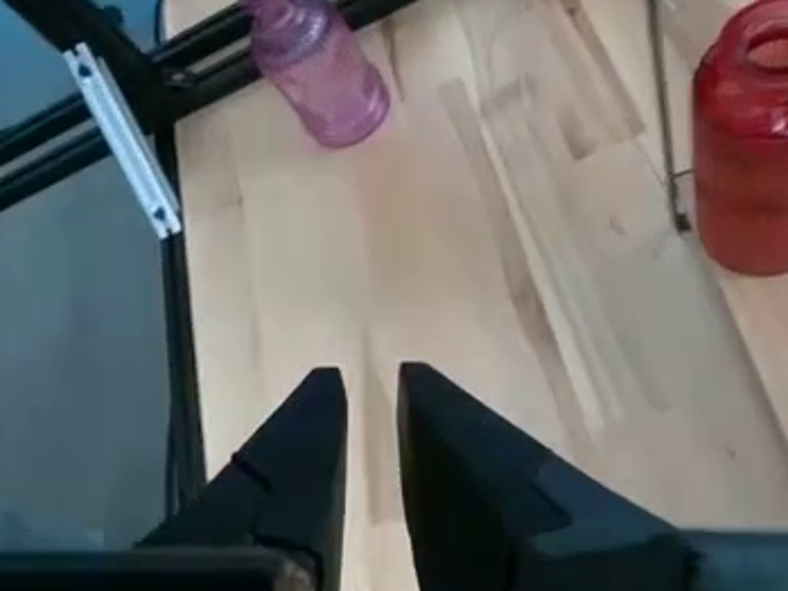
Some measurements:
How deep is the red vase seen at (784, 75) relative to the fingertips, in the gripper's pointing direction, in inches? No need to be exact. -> 5
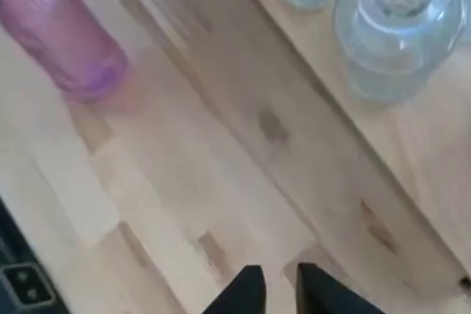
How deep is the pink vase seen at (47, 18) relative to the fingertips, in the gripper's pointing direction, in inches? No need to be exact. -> 10
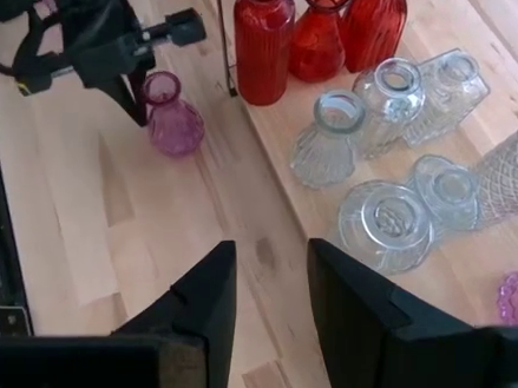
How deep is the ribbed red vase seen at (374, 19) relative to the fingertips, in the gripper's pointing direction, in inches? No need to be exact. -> 13
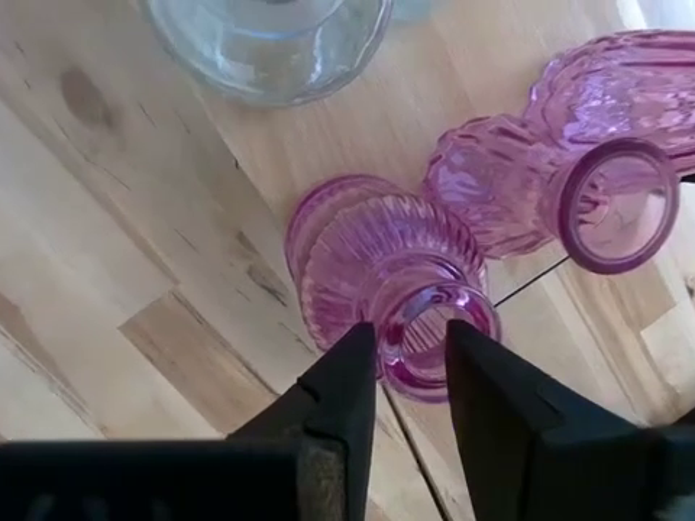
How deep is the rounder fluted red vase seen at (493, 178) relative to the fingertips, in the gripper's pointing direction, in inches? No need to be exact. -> 4
